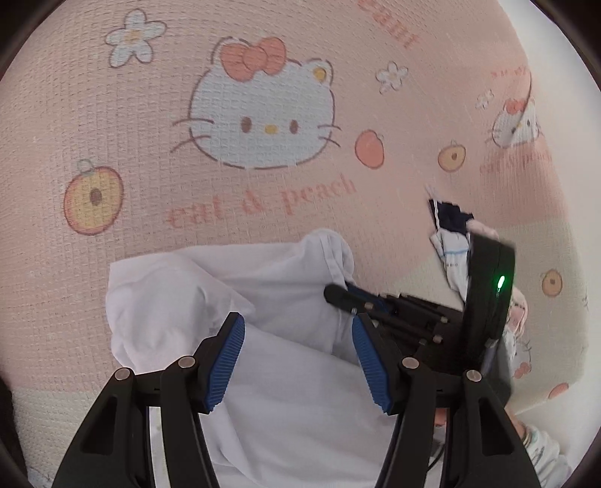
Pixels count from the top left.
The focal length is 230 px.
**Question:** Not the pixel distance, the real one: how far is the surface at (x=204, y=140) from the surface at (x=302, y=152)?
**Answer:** They're about 117 mm apart.

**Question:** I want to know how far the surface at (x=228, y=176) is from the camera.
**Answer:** 216 mm.

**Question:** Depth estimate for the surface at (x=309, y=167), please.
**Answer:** About 266 mm.

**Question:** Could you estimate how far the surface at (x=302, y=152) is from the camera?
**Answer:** 262 mm or so.

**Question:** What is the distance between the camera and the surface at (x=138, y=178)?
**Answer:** Its depth is about 168 mm.

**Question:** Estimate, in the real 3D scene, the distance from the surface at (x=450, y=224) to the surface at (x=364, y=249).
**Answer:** Roughly 215 mm.

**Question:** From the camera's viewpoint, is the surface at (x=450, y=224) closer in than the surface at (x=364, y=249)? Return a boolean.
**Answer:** False

